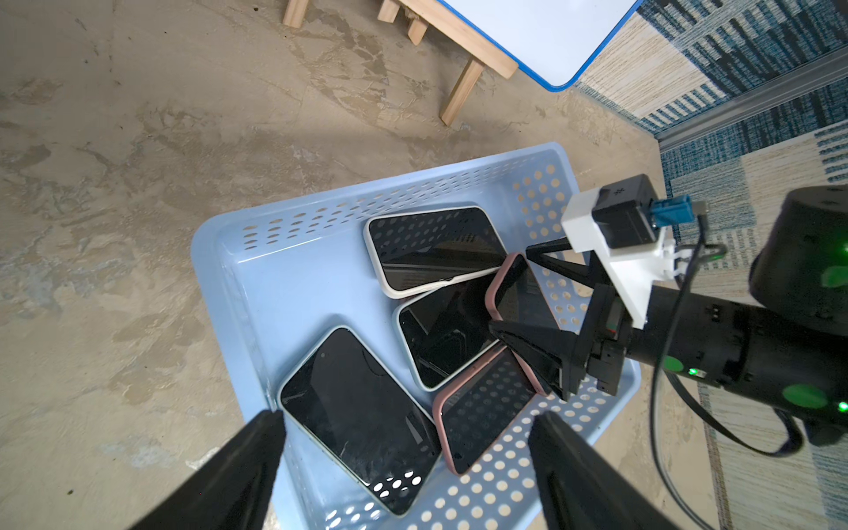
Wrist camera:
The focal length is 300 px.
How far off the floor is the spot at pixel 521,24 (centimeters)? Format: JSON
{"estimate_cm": 10.7}

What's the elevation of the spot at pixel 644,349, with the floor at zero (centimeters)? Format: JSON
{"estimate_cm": 14.0}

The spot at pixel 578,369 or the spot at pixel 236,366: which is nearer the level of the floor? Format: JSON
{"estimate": "spot at pixel 236,366"}

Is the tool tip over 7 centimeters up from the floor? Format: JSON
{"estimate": true}

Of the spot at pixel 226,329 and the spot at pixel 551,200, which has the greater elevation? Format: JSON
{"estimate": "spot at pixel 226,329"}

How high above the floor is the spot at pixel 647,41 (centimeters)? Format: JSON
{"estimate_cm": 8.5}

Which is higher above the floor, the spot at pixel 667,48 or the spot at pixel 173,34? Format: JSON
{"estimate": "spot at pixel 667,48"}

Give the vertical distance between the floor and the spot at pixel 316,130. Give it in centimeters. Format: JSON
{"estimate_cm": 0.0}

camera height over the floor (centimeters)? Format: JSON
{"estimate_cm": 25.7}

